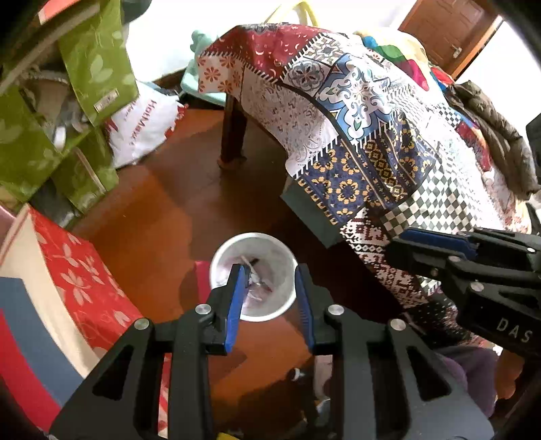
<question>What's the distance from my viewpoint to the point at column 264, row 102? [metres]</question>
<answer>About 0.345 m.</answer>
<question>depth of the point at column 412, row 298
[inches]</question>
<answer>Roughly 12.9 in.</answer>
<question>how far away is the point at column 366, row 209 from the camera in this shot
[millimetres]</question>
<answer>Approximately 335 mm.</answer>
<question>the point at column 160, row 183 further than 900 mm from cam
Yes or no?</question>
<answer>no</answer>
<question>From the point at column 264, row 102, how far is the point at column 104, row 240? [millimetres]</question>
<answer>Around 617 mm.</answer>
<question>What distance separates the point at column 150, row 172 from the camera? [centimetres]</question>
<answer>I'd say 62.5 cm.</answer>
